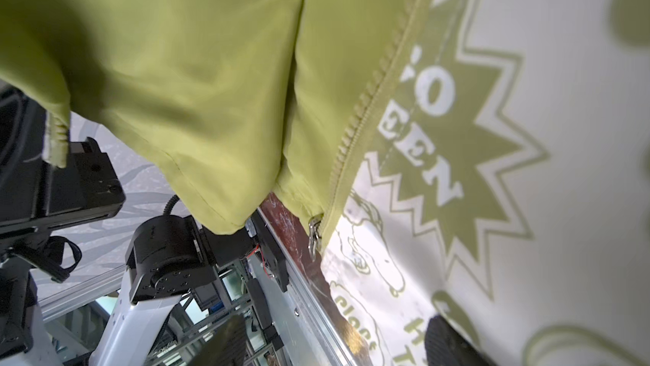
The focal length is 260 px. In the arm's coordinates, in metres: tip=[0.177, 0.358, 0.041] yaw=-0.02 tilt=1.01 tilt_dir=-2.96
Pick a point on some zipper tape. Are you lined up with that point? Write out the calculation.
Zipper tape: pixel (57, 138)
Going straight down, the gripper lands at: (394, 281)
Offset right in the image: about -0.134 m
Offset up in the image: about 0.034 m
Image right, in the arm's axes = (cos(yaw), sin(yaw)) = (cos(-0.02), sin(-0.02)) = (1.000, -0.020)
Image up, in the arm's axes = (-sin(yaw), cos(yaw)) = (0.020, 1.000)
Move = offset right * image right + offset up * image up = -0.134 * (1.000, -0.020) + 0.034 * (0.020, 1.000) = (-0.133, 0.037) m
New position = tip + move = (0.177, 0.358) + (-0.133, 0.037) = (0.044, 0.395) m
Length of the move = sqrt((-0.133)^2 + 0.037^2) = 0.138 m
Lined up (within 0.02 m)? 0.138 >= 0.02, so no
